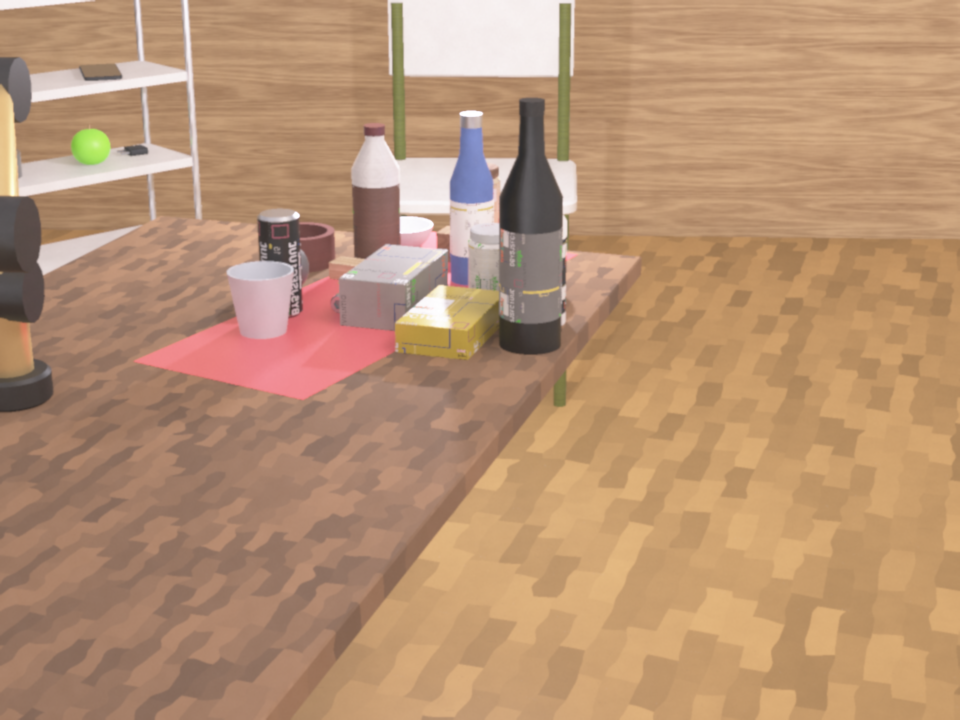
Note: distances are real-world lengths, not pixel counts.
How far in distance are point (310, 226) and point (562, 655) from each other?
0.78m

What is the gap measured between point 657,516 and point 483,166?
1048 millimetres

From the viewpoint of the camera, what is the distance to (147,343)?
1.96 meters

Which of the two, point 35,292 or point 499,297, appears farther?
point 499,297

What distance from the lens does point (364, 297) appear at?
2.00 meters

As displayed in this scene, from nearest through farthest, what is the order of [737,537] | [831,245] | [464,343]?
1. [464,343]
2. [737,537]
3. [831,245]

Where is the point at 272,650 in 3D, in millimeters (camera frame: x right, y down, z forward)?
(-165, 231, 1266)

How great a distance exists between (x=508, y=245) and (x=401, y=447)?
0.34 metres

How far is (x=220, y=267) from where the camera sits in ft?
7.44

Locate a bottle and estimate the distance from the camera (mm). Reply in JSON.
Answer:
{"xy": [530, 243], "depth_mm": 1870}

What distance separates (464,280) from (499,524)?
2.843ft

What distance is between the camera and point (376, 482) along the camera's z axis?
61.80 inches

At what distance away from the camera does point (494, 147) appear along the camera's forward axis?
4.73m

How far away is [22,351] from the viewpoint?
1750mm

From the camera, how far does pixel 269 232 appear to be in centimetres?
200.6

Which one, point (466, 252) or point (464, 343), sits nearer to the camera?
point (464, 343)

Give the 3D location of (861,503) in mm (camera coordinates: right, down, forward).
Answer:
(722, 272, 3020)

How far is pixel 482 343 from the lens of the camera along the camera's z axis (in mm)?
1947
